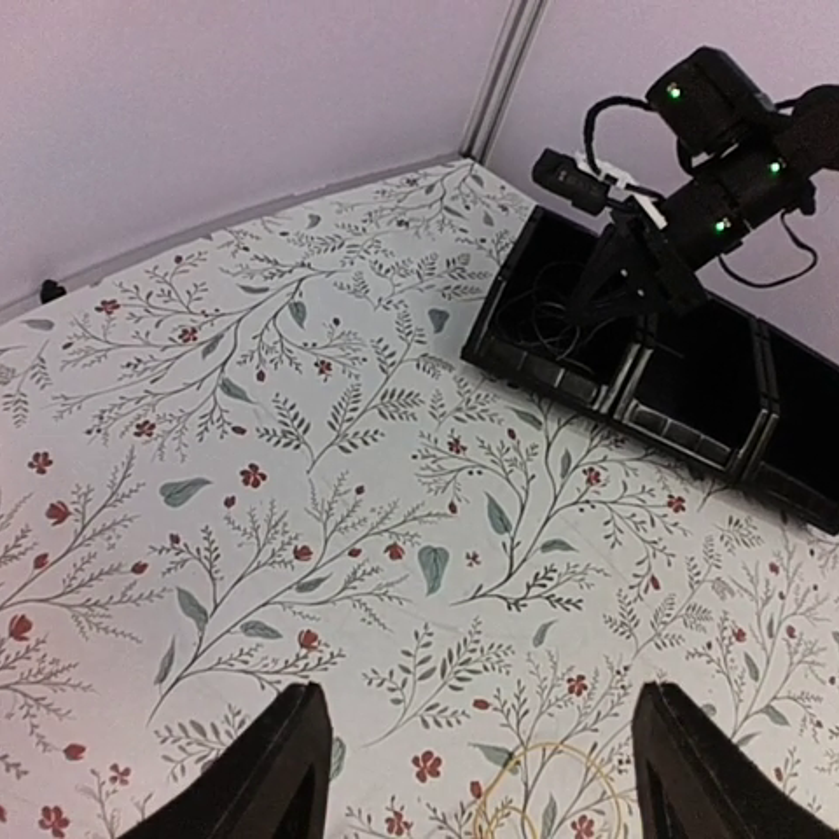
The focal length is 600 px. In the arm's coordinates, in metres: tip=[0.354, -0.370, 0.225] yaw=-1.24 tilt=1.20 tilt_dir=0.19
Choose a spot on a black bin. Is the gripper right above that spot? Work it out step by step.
Black bin: at (696, 429)
Going straight down, the gripper lands at: (337, 794)
Gap right in the picture: about 0.237 m
Gap up in the picture: about 0.263 m
Picture right, in the arm's axes = (cos(yaw), sin(yaw)) = (cos(-1.24), sin(-1.24)) = (0.325, -0.946)
Picture up, in the arm's axes = (-sin(yaw), cos(yaw)) = (0.946, 0.325)
Move = gap right * picture right + gap up * picture up = 0.237 * (0.325, -0.946) + 0.263 * (0.946, 0.325) = (0.326, -0.139) m
Goal = tip + move = (0.354, -0.370) + (0.326, -0.139) = (0.680, -0.509) m
Distance to move = sqrt(0.326^2 + (-0.139)^2) = 0.354 m
Lined up (within 0.02 m)? 0.354 >= 0.02, so no
